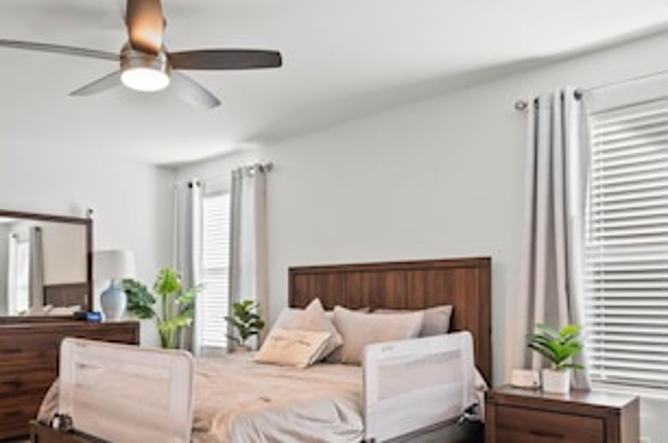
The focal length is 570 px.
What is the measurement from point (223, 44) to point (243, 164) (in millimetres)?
2249

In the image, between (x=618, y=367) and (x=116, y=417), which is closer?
(x=116, y=417)

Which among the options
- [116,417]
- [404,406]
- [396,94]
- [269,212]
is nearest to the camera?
[116,417]

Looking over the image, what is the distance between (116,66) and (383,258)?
2256 millimetres

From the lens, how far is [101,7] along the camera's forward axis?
8.61ft

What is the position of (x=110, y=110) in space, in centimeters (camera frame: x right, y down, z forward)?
(-166, -81, 407)

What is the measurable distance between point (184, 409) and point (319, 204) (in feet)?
9.25

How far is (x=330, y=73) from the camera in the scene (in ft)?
11.9

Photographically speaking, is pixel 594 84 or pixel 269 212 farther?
pixel 269 212

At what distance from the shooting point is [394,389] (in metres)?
2.80

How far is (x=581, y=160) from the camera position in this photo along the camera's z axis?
3.59 m

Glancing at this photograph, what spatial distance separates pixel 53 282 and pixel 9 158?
112cm

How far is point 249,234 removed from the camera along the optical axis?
5.15 meters

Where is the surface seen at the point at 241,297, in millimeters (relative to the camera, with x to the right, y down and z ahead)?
(-881, 712, 5083)

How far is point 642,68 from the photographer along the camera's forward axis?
11.4 feet

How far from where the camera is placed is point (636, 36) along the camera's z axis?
345cm

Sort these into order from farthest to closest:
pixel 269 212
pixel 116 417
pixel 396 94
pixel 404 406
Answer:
pixel 269 212, pixel 396 94, pixel 404 406, pixel 116 417

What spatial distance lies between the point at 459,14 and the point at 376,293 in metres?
1.98

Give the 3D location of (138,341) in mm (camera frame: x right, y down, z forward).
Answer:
(-1939, 1182, 5244)

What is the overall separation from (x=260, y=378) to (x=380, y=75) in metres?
2.00

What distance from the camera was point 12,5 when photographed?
2.54m

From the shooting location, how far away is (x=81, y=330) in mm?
4461

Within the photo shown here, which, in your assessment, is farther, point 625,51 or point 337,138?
point 337,138
